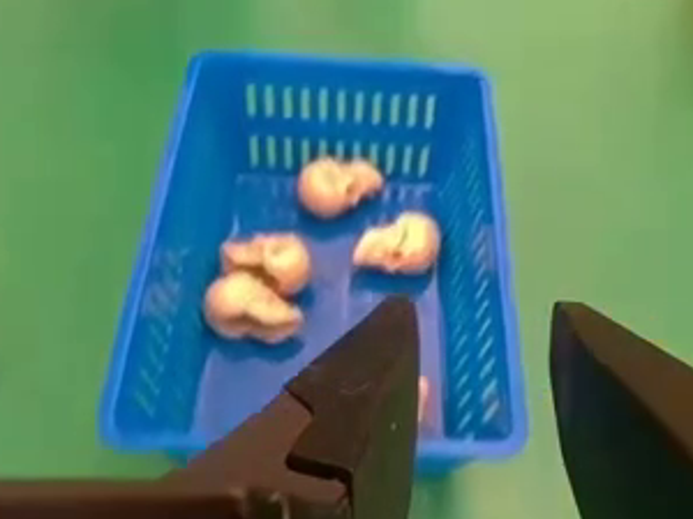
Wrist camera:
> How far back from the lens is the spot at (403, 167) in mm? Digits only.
316
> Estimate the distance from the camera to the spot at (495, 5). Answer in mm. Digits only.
403
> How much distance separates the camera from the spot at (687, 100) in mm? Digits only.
365
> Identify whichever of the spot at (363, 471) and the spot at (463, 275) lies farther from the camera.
spot at (463, 275)
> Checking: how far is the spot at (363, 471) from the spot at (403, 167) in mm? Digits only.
259
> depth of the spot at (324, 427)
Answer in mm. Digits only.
69
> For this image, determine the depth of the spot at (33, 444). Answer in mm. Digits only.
260
